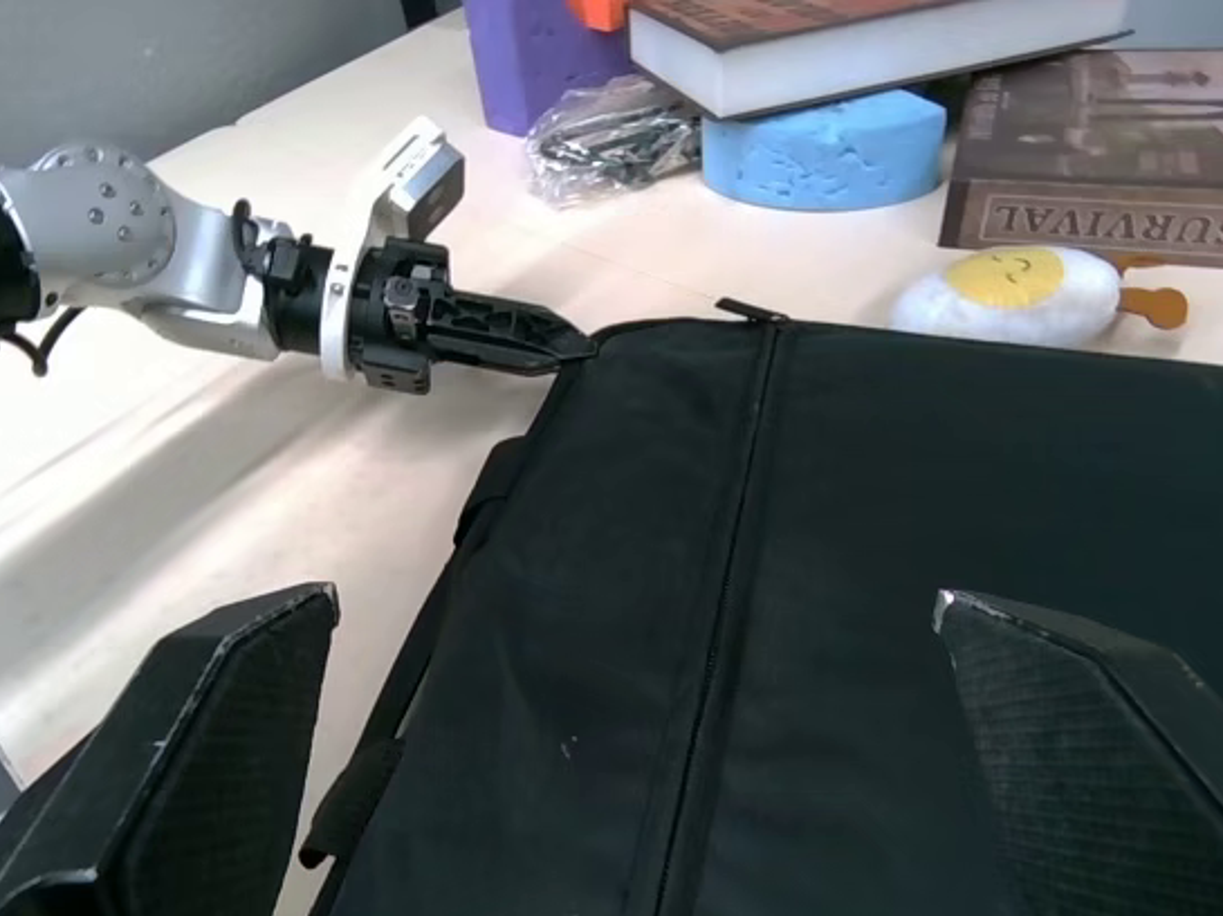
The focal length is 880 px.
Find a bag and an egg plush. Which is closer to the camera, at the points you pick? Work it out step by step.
Bag: pixel (663, 818), depth ≈ 21.6 cm
Egg plush: pixel (1058, 297), depth ≈ 35.4 cm
Comparison: 21.6 < 35.4
Closer: bag
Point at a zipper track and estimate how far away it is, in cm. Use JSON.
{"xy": [773, 335], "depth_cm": 36.0}
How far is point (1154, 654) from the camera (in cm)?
7.6
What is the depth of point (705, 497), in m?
0.30
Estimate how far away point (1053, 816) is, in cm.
8.0
